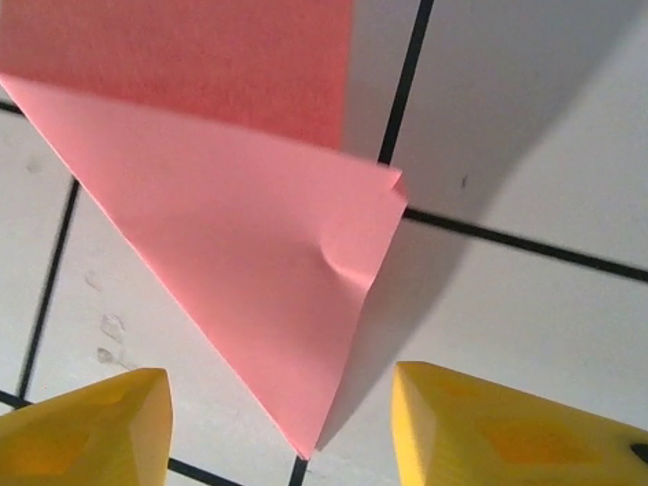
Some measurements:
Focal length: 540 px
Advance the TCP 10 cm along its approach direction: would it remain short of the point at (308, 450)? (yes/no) No
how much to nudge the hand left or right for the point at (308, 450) Right: 1.1 cm
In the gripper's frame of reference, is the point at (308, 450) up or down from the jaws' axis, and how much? Down: 7.3 cm
